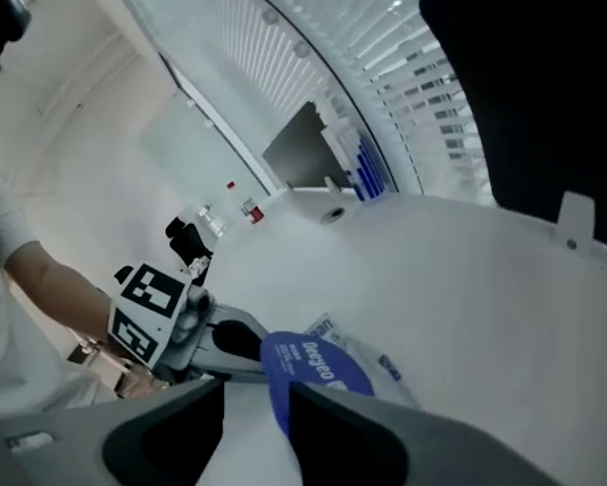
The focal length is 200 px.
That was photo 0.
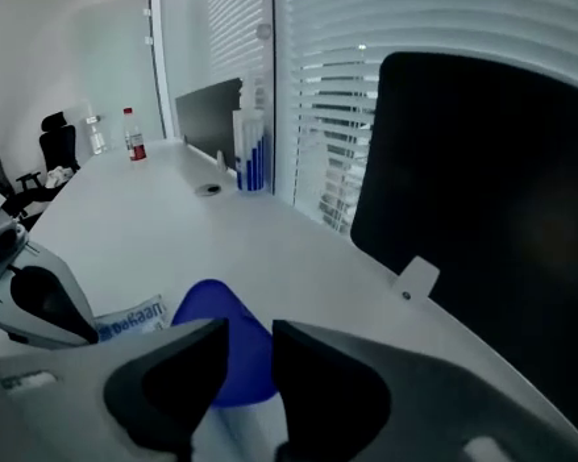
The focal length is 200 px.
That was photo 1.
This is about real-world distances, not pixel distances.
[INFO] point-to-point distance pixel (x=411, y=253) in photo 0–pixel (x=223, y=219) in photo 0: 231 centimetres
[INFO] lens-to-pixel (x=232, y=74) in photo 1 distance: 44 centimetres
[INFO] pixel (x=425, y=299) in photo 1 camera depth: 21 centimetres
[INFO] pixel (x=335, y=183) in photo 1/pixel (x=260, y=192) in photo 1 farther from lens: pixel (x=260, y=192) in photo 1
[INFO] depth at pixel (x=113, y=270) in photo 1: 21 centimetres
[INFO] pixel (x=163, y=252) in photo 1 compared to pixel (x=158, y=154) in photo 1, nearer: pixel (x=163, y=252) in photo 1
